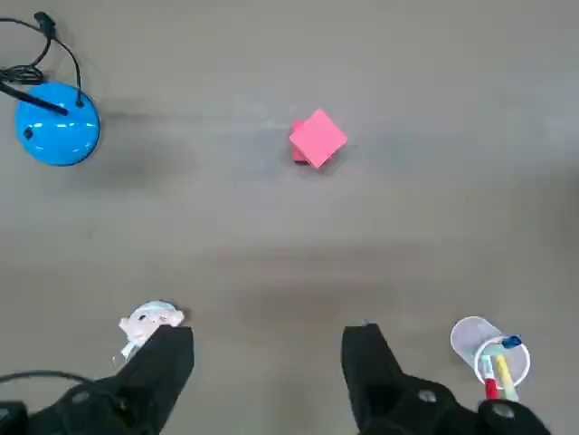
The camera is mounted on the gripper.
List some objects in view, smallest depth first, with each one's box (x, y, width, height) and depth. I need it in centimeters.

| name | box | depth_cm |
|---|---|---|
| pink sticky note pad | [290, 109, 57, 60] | 48.7 |
| white doll | [119, 301, 66, 59] | 58.3 |
| pink sticky note pad | [291, 121, 17, 41] | 58.7 |
| blue round device | [15, 82, 85, 84] | 58.9 |
| clear plastic cup | [451, 316, 79, 70] | 60.7 |

